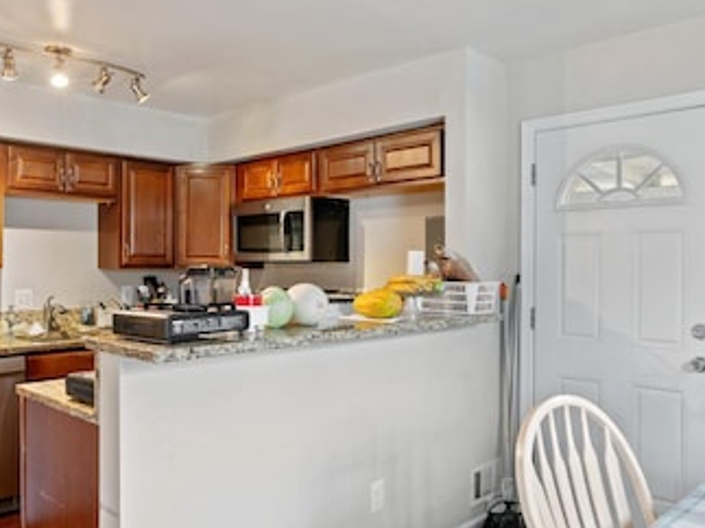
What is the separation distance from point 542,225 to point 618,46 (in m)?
0.86

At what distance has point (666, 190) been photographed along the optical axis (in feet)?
10.0

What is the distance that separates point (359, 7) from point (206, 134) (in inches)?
80.5

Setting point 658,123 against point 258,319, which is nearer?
point 258,319

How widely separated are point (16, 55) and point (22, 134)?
0.59 m

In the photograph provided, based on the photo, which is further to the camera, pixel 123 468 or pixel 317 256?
pixel 317 256

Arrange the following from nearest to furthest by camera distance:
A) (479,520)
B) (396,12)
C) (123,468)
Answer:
(123,468), (396,12), (479,520)

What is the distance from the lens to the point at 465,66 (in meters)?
3.19

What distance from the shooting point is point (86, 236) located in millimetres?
4219

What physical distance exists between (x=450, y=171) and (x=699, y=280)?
1139 mm

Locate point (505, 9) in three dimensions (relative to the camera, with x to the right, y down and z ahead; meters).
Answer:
(0.59, -1.01, 2.77)

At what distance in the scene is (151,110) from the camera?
4.10m

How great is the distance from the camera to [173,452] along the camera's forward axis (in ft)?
6.00

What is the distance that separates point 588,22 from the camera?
2961mm

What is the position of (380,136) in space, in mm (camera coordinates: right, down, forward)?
(134, -677, 3594)

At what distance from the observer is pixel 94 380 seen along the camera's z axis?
185 centimetres

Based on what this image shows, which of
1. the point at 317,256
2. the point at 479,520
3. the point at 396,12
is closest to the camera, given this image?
the point at 396,12

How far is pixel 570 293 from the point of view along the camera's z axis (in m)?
3.30

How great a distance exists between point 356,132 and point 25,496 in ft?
7.74

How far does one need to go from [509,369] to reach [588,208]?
0.87 meters

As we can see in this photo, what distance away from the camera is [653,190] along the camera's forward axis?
3.08 metres

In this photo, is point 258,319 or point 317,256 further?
point 317,256

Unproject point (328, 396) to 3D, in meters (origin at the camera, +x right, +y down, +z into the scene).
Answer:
(-0.09, 0.47, 2.33)
